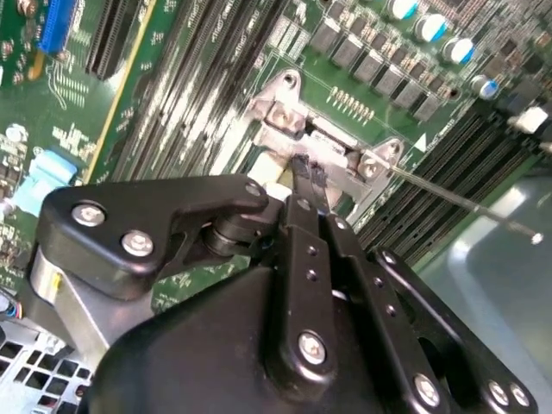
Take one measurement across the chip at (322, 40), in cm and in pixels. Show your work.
Physical size ≈ 1.2 cm
Endpoints: (316, 50), (334, 22)
Apparent size = √((334 - 316)² + (50 - 22)²) = 33 px
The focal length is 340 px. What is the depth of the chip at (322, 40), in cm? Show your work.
Depth = focal length · physical size / apparent size = 340 · 1.2 / 33 = 12.4 cm
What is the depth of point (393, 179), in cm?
16.3
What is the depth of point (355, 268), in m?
0.097
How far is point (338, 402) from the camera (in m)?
0.063
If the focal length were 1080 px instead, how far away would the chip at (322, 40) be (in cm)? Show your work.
Depth = focal length · physical size / apparent size = 1080 · 1.2 / 33 = 39.3 cm
